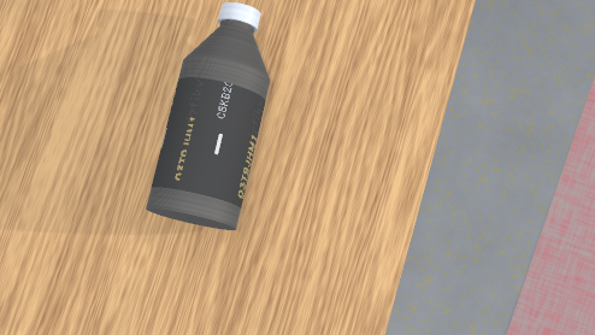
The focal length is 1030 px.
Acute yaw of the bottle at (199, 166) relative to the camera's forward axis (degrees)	12
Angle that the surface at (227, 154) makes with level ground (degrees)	32
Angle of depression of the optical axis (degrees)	80
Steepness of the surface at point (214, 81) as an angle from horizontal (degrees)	4
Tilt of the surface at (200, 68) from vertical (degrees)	62
